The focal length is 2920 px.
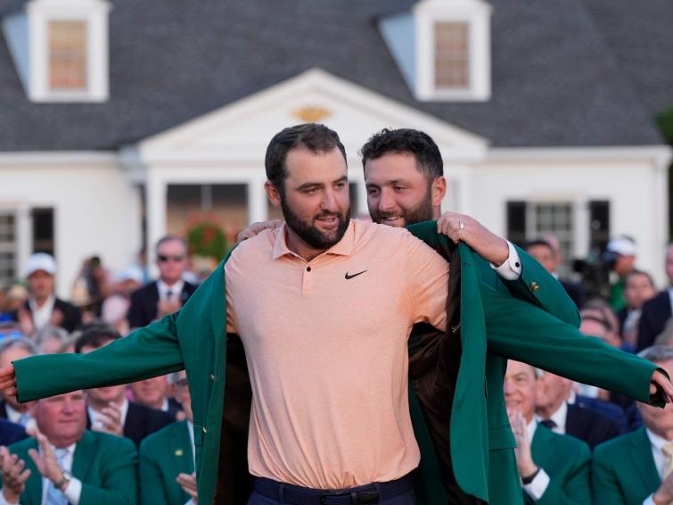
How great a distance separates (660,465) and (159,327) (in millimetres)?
4219

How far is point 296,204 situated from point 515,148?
3848cm

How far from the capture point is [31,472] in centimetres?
1388

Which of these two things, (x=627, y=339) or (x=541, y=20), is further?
(x=541, y=20)

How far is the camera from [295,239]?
30.2ft

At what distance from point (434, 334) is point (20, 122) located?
1470 inches

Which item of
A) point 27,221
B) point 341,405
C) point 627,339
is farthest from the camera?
point 27,221

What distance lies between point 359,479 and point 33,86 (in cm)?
3864

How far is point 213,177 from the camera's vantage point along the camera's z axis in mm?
44811

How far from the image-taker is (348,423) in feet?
29.4

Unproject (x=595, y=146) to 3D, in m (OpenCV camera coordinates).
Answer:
(4.24, -1.73, 47.85)

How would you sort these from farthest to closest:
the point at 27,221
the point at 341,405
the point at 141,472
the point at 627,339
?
the point at 27,221 → the point at 627,339 → the point at 141,472 → the point at 341,405

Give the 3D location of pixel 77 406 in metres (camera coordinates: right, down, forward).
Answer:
(-1.24, 0.73, 13.89)

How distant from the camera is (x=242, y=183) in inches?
1841

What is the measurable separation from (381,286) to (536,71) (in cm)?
4153

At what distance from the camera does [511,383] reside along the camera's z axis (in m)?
13.7

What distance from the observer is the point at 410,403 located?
31.2 feet

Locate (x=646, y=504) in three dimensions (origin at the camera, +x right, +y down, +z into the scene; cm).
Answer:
(134, 109, 1261)

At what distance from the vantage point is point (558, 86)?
50.1 m

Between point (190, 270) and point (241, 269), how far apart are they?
21.6 m

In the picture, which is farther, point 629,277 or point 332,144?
point 629,277

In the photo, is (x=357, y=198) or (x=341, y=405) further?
(x=357, y=198)

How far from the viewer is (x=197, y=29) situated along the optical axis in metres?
49.8
